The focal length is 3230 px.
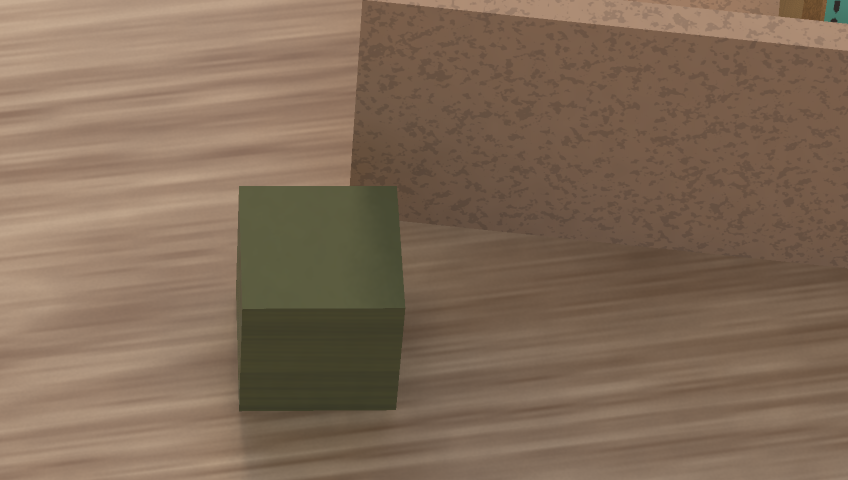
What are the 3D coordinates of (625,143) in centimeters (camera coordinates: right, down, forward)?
(4.8, -2.3, 76.9)

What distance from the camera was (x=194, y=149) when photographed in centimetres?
80.8

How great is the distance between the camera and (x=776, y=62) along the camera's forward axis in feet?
2.442

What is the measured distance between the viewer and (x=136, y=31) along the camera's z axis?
32.82 inches

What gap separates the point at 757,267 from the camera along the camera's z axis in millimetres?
794

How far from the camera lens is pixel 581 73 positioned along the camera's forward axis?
2.468ft

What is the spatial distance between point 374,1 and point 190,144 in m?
0.089

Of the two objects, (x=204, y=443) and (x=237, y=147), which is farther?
(x=237, y=147)

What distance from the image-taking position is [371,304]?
73.0 centimetres

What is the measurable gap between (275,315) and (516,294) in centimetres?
7.8

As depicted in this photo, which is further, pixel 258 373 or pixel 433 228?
pixel 433 228

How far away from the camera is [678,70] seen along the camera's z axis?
749 millimetres

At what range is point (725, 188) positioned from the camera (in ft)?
2.552

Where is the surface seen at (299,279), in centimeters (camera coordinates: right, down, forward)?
(-2.8, 0.9, 73.3)

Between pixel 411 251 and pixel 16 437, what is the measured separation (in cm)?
11.0

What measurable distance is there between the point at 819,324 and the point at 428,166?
0.102 meters
